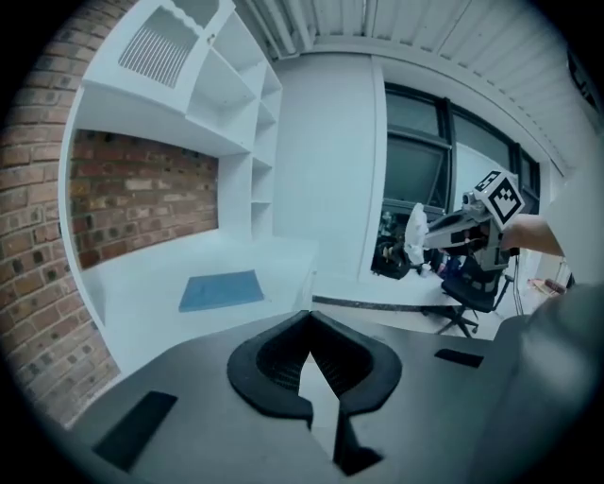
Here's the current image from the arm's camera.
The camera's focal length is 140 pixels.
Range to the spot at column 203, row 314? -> 26.3 centimetres.
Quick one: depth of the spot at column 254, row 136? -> 62.3 centimetres.
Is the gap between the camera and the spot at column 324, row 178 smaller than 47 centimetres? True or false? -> False.
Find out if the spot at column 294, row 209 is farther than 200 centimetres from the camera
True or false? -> False.
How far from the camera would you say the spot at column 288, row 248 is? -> 79.0 centimetres.
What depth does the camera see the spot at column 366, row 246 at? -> 121.9 centimetres.
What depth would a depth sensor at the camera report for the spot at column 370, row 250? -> 122.3 centimetres.
